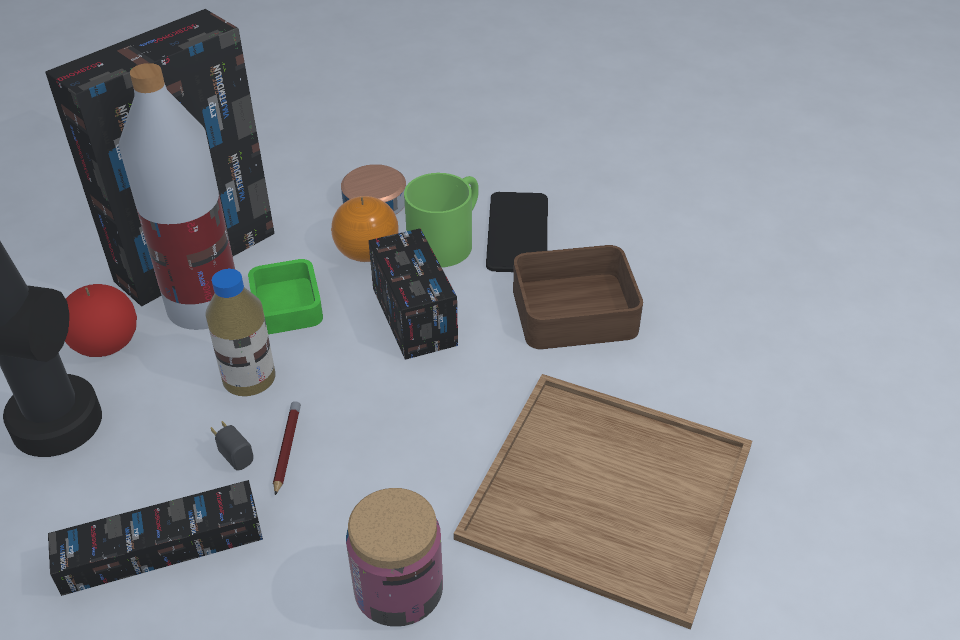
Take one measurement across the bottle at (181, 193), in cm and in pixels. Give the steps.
Physical size ≈ 8.6 cm
Opposite edges: (136, 207), (216, 184)
Size in pixels = √((216 − 136)² + (207 − 184)²) = 83 px
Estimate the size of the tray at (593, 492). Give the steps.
Physical size ≈ 23.1 cm
Opposite edges: (495, 459), (721, 535)
Size in pixels = √((721 − 495)² + (535 − 459)²) = 238 px
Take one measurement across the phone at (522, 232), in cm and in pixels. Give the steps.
Physical size ≈ 7.5 cm
Opposite edges: (488, 232), (547, 232)
Size in pixels = 547 − 488 = 59 px
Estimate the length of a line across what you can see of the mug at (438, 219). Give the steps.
Physical size ≈ 8.1 cm
Opposite edges: (405, 215), (471, 223)
Size in pixels = √((471 − 405)² + (223 − 215)²) = 66 px
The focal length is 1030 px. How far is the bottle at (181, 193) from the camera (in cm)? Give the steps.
Depth = focal length × physical size / size in pixels = 1030 × 8.6 / 83 = 106.7 cm
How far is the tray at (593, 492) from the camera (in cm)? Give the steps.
Depth = focal length × physical size / size in pixels = 1030 × 23.1 / 238 = 100.0 cm
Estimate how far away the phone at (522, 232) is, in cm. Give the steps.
Depth = focal length × physical size / size in pixels = 1030 × 7.5 / 59 = 130.9 cm
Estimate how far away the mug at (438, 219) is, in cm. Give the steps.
Depth = focal length × physical size / size in pixels = 1030 × 8.1 / 66 = 126.4 cm
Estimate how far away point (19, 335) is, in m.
0.94
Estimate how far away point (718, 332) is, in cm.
118.9
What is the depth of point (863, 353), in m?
1.16
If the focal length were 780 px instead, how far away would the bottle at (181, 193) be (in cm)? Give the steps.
Depth = focal length × physical size / size in pixels = 780 × 8.6 / 83 = 80.8 cm
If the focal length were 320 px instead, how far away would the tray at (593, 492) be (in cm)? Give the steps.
Depth = focal length × physical size / size in pixels = 320 × 23.1 / 238 = 31.1 cm
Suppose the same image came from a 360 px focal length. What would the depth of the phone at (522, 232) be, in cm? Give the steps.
Depth = focal length × physical size / size in pixels = 360 × 7.5 / 59 = 45.8 cm
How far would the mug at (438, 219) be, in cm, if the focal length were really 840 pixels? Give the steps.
Depth = focal length × physical size / size in pixels = 840 × 8.1 / 66 = 103.1 cm
